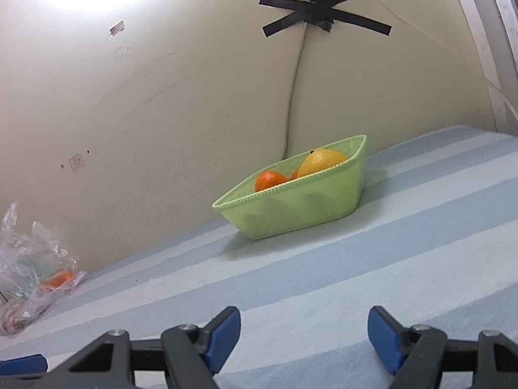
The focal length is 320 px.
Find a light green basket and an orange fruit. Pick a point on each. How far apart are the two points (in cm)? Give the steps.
Light green basket: at (301, 214), depth ≈ 31.2 cm
Orange fruit: at (59, 278), depth ≈ 50.0 cm
Difference across the image ≈ 49.7 cm
Depth difference = 50.0 - 31.2 = 18.8 cm
Distance = √(difference across the image² + depth difference²) = √(49.7² + 18.8²) = 53.1 cm
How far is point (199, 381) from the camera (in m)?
0.07
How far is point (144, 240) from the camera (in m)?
0.55
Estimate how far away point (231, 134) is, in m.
0.48
